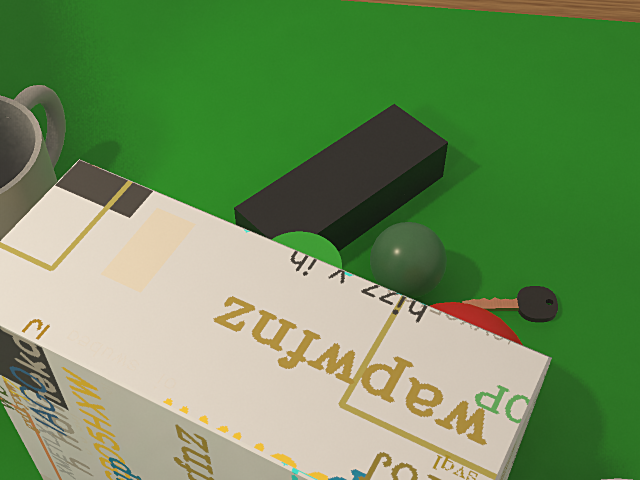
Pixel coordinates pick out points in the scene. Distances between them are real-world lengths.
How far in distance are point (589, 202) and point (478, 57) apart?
0.451ft

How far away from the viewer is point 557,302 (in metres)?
0.48

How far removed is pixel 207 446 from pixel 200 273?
0.05m

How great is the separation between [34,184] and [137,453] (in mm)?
212

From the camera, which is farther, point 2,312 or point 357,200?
point 357,200

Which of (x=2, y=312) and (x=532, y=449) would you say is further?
(x=532, y=449)

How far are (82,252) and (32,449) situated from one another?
9.7 cm

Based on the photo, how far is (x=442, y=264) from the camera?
46.9 cm

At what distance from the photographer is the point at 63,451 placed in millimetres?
308

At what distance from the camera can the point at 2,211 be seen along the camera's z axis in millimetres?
435

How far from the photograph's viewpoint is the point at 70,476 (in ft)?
1.07

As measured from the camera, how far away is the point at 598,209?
52.9 cm

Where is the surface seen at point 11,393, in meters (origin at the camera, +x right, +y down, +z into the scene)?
(-0.097, 0.048, 0.290)

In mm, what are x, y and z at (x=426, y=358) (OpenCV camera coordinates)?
(28, 31, 243)

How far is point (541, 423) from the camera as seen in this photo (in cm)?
44.4

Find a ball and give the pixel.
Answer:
(408, 259)

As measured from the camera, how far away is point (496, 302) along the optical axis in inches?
19.08

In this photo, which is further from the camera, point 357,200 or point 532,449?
point 357,200
